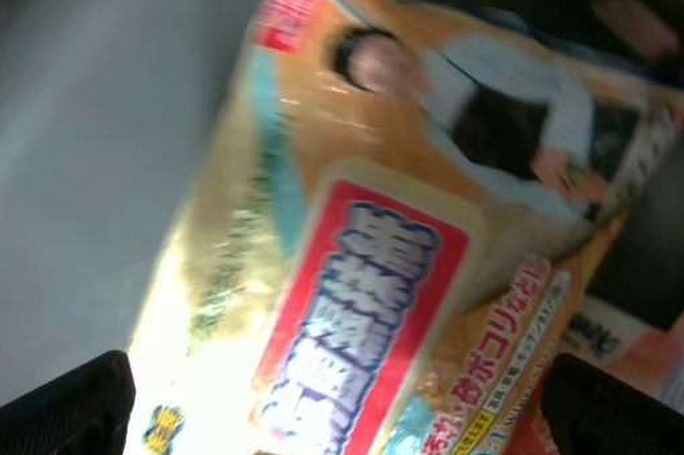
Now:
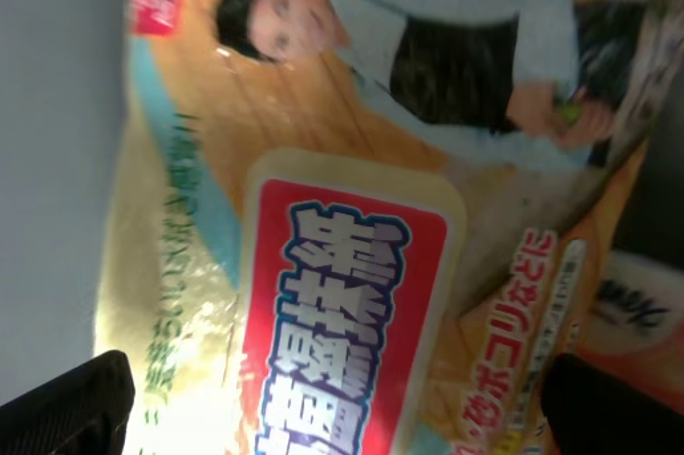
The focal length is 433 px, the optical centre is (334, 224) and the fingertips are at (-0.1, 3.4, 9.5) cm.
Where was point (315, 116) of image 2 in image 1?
[388, 138]
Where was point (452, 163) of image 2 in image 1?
[483, 196]
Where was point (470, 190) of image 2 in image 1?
[493, 218]
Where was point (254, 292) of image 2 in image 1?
[304, 266]
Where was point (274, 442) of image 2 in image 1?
[288, 393]
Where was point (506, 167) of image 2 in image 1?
[523, 207]
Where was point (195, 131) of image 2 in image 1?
[291, 130]
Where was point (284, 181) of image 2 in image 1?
[351, 182]
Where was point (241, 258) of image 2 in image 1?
[300, 235]
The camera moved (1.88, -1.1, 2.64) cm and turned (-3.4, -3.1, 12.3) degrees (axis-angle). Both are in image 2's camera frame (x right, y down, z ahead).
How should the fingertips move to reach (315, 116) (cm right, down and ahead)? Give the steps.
Match in image 1: (388, 138)
Lens distortion: small
Corrected for the turn = (388, 138) rotated by (3.4, 3.1, -12.3) degrees = (390, 98)
Disparity in x = 390 - 315 = 75 px
Pixels from centre = 390 - 334 = 56 px
Depth = (focal length · move right - pixels from centre · move ahead) / disparity = (433 · 1.88 - 56 · 2.64) / 75 = (814.04 - 147.84) / 75 = 666.2 / 75 = 8.9 cm
Right of the camera = (x - centre x) · depth / focal length = (315 - 334) · 8.9 / 433 = -0.4 cm
Down from the camera = (y - centre y) · depth / focal length = (116 - 224) · 8.9 / 433 = -2.2 cm
Offset = (right, down, depth) - fingertips = (-0.4, -2.2, 8.9) - (-0.1, 3.4, 9.5) = (-0.3, -5.6, -0.6) cm
Is that point where the fingertips would close? no
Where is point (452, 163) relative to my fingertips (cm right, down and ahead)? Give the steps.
Match in image 1: (483, 196)
Lens distortion: small
Corrected for the turn = (483, 196) rotated by (3.4, 3.1, -12.3) degrees = (498, 135)
Disparity in x = 498 - 452 = 46 px
Pixels from centre = 498 - 334 = 164 px
Depth = (focal length · move right - pixels from centre · move ahead) / disparity = (433 · 1.88 - 164 · 2.64) / 46 = (814.04 - 432.96) / 46 = 381.08 / 46 = 8.3 cm
Right of the camera = (x - centre x) · depth / focal length = (452 - 334) · 8.3 / 433 = 2.3 cm
Down from the camera = (y - centre y) · depth / focal length = (163 - 224) · 8.3 / 433 = -1.2 cm
Offset = (right, down, depth) - fingertips = (2.3, -1.2, 8.3) - (-0.1, 3.4, 9.5) = (2.4, -4.6, -1.2) cm
Is that point where the fingertips would close? no
